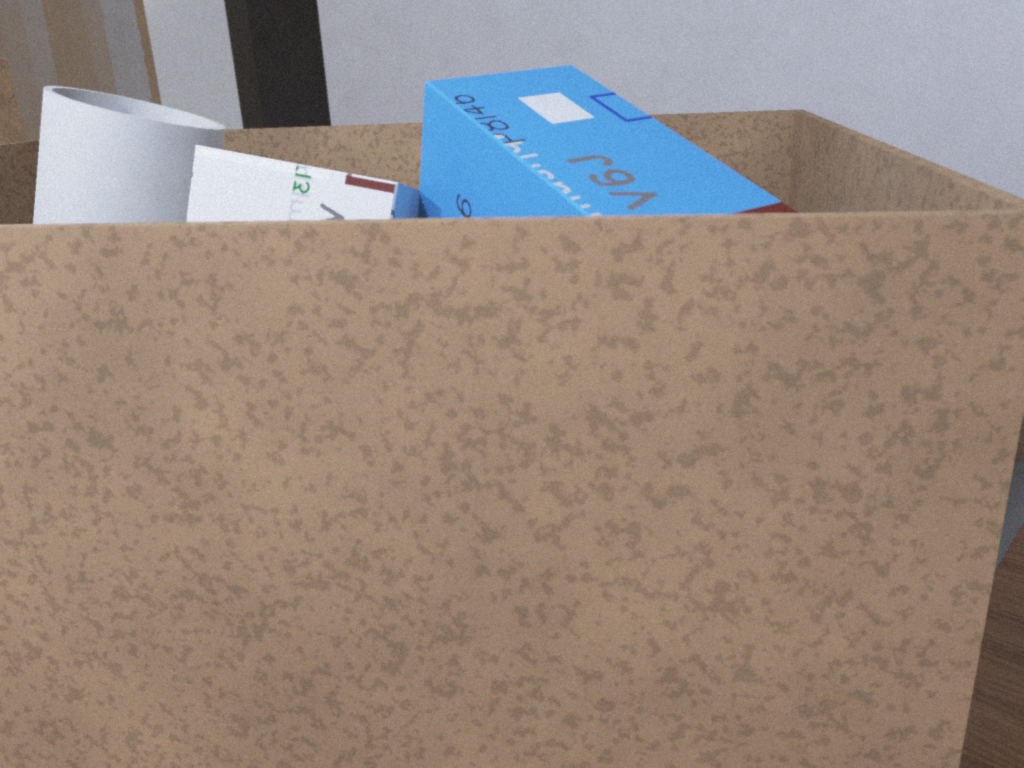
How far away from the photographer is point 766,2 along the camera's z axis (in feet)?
3.073

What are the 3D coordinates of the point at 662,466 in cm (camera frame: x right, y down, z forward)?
(3.0, 1.6, 17.0)

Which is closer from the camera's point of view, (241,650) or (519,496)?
(519,496)

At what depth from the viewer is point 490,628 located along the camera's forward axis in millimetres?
191

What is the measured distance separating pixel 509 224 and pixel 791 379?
2.36 inches

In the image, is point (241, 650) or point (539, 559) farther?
point (241, 650)

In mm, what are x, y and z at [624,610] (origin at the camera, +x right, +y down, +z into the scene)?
(24, 49, 183)

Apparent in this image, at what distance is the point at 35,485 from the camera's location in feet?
0.653

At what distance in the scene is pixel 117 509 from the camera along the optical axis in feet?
0.648

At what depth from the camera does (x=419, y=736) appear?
0.676 feet

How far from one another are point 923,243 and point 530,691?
0.126 m

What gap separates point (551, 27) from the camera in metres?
1.148

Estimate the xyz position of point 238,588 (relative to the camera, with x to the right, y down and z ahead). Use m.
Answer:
(-0.064, 0.048, 0.200)

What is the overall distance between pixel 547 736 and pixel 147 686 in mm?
102

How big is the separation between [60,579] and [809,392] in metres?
0.179

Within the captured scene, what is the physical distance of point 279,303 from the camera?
0.172m

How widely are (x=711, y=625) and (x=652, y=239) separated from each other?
8.4 centimetres

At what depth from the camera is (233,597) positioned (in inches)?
7.90

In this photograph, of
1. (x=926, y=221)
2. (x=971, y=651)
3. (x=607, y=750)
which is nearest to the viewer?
(x=926, y=221)

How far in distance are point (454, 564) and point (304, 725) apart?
2.54 inches

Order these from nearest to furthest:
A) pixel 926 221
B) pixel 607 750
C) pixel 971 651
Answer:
pixel 926 221
pixel 971 651
pixel 607 750

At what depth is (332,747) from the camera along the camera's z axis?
212mm
